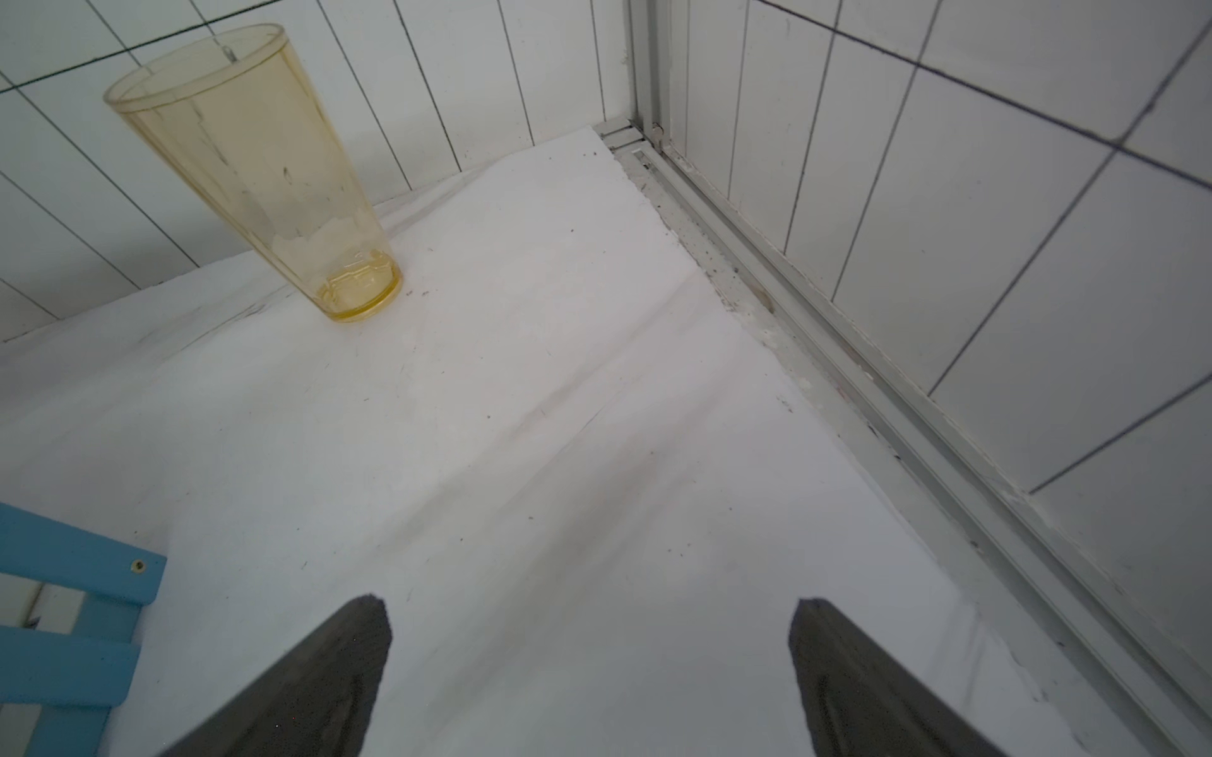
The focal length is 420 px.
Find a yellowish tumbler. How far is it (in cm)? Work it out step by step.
Pixel: (262, 169)
Edge pixels: (225, 221), (326, 118)
Size in pixels = √((326 − 225)² + (221 − 118)²) = 144 px
Actual size ≈ 7.5 cm
Distance from the camera = focal length × actual size ÷ size in pixels = 420 × 7.5 ÷ 144 = 21.9 cm
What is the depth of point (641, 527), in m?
0.184
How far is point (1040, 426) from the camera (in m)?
0.190
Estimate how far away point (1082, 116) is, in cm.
14.3
